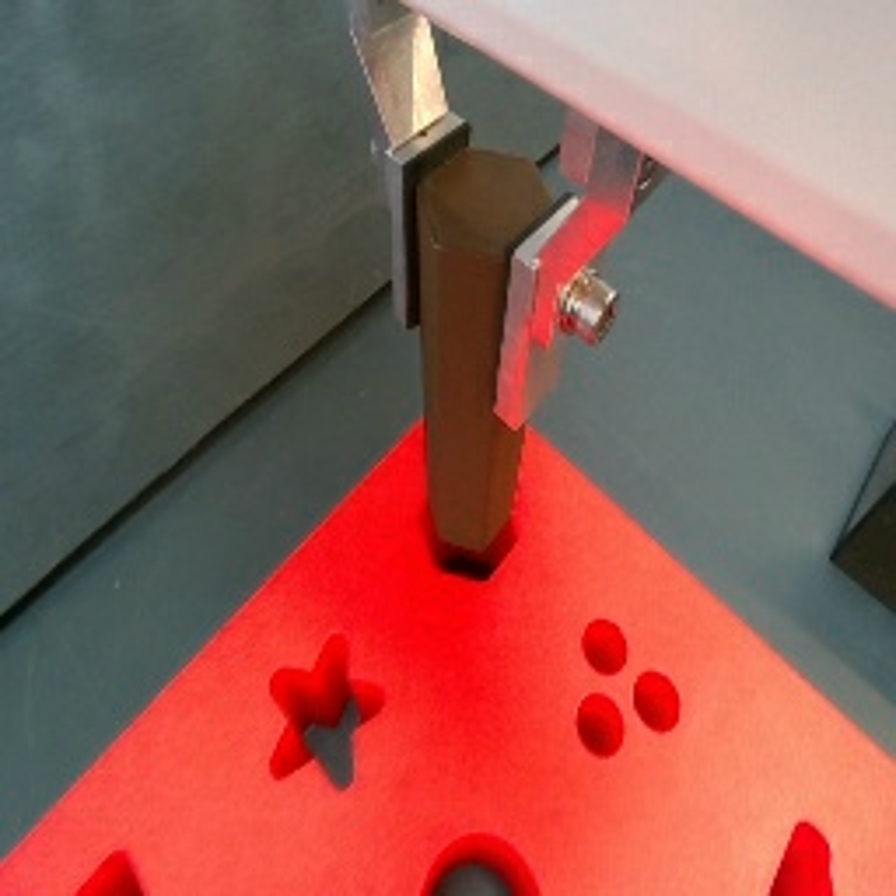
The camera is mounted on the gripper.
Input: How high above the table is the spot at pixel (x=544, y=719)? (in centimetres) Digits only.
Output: 4.9
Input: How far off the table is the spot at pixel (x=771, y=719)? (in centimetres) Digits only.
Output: 4.9
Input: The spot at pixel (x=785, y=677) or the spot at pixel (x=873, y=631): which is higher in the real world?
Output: spot at pixel (x=785, y=677)
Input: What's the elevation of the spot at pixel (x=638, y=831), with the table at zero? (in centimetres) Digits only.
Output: 4.9
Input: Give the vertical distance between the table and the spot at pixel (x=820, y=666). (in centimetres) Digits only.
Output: 0.0
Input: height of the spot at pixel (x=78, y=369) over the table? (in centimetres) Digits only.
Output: 4.6
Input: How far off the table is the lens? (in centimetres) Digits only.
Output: 22.5
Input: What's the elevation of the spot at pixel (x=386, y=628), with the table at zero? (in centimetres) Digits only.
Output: 4.9
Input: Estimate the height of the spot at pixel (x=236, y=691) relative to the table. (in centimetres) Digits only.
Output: 4.9
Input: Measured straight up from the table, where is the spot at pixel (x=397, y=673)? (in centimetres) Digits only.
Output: 4.9
